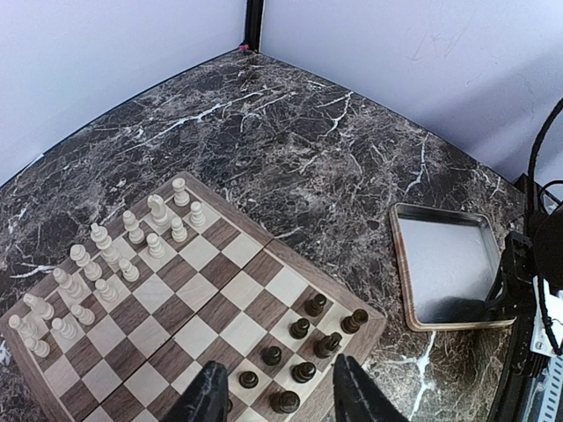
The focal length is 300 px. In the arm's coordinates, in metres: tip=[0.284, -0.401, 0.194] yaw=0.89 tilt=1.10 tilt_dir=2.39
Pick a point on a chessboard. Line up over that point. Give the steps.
Chessboard: pixel (223, 292)
Spot straight below the gripper: (255, 399)
Error right in the image: about -0.031 m
Error up in the image: about 0.096 m
Image right, in the arm's axes = (cos(yaw), sin(yaw)) = (cos(0.89), sin(0.89)) = (0.629, 0.777)
Image up, in the arm's axes = (-sin(yaw), cos(yaw)) = (-0.777, 0.629)
Move = error right * image right + error up * image up = -0.031 * (0.629, 0.777) + 0.096 * (-0.777, 0.629) = (-0.094, 0.036) m
Target = tip + move = (0.284, -0.401) + (-0.094, 0.036) = (0.190, -0.365) m
Distance to move = sqrt((-0.094)^2 + 0.036^2) = 0.101 m
Lined up to begin with (within 0.02 m)? 0.101 >= 0.02, so no
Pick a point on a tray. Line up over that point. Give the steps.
Tray: pixel (449, 255)
Spot straight below the gripper: (255, 399)
Error right in the image: about 0.247 m
Error up in the image: about 0.158 m
Image right, in the arm's axes = (cos(yaw), sin(yaw)) = (cos(0.89), sin(0.89)) = (0.629, 0.777)
Image up, in the arm's axes = (-sin(yaw), cos(yaw)) = (-0.777, 0.629)
Move = error right * image right + error up * image up = 0.247 * (0.629, 0.777) + 0.158 * (-0.777, 0.629) = (0.033, 0.291) m
Target = tip + move = (0.284, -0.401) + (0.033, 0.291) = (0.317, -0.110) m
Distance to move = sqrt(0.033^2 + 0.291^2) = 0.293 m
Lined up to begin with (within 0.02 m)? 0.293 >= 0.02, so no
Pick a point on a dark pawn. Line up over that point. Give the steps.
Dark pawn: pixel (286, 402)
Spot straight below the gripper: (255, 399)
Error right in the image: about 0.023 m
Error up in the image: about -0.003 m
Image right, in the arm's axes = (cos(yaw), sin(yaw)) = (cos(0.89), sin(0.89)) = (0.629, 0.777)
Image up, in the arm's axes = (-sin(yaw), cos(yaw)) = (-0.777, 0.629)
Move = error right * image right + error up * image up = 0.023 * (0.629, 0.777) + (-0.003) * (-0.777, 0.629) = (0.017, 0.016) m
Target = tip + move = (0.284, -0.401) + (0.017, 0.016) = (0.301, -0.385) m
Distance to move = sqrt(0.017^2 + 0.016^2) = 0.023 m
Lined up to begin with (within 0.02 m)? 0.023 >= 0.02, so no
